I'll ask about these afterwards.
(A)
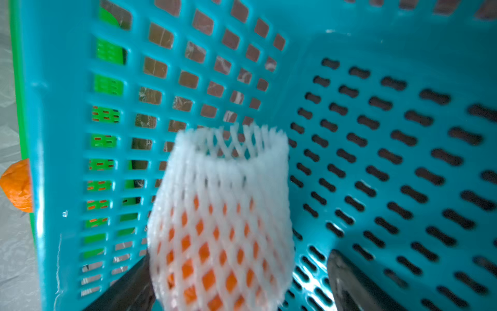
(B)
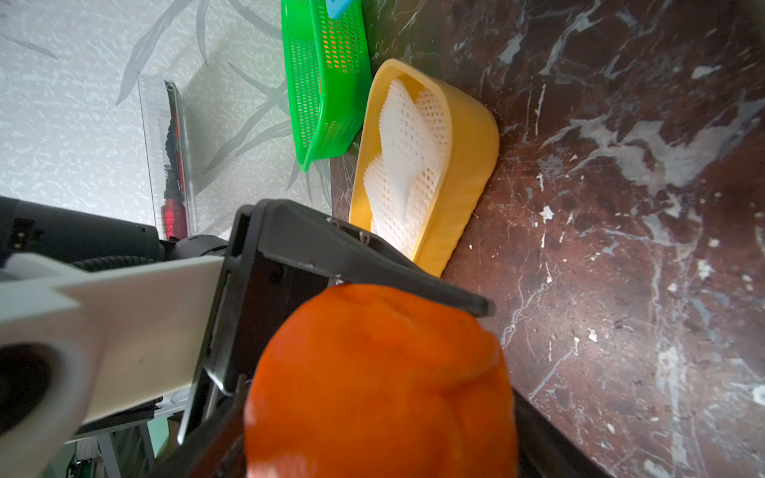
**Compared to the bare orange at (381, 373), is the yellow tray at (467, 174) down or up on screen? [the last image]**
Up.

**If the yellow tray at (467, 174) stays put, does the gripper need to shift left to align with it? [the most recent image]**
No.

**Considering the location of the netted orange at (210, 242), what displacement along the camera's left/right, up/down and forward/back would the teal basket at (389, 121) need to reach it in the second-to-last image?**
Left: 0.080 m, down: 0.046 m, back: 0.013 m.

